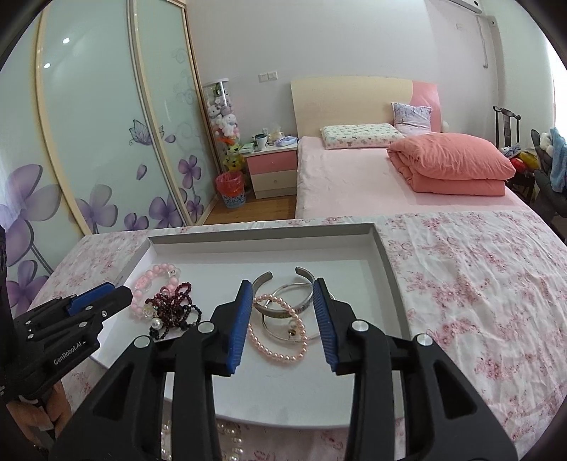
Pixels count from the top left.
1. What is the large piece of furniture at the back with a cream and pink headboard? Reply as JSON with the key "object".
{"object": "bed"}
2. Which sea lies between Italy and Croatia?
The Adriatic Sea
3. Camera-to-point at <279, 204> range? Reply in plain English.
Measured from the camera, the point at <279, 204> is 6.2 feet away.
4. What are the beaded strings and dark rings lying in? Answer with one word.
Tray
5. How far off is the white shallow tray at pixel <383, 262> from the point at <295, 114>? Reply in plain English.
Between the point at <295, 114> and the white shallow tray at pixel <383, 262>, the distance is 6.3 feet.
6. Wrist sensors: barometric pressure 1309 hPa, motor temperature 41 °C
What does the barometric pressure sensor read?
The barometric pressure sensor reads 1309 hPa.
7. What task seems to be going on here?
The gripper seems to be handling or sorting jewellery-like pieces.
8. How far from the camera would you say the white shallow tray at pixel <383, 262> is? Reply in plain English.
In this image, the depth of the white shallow tray at pixel <383, 262> is roughly 0.7 feet.
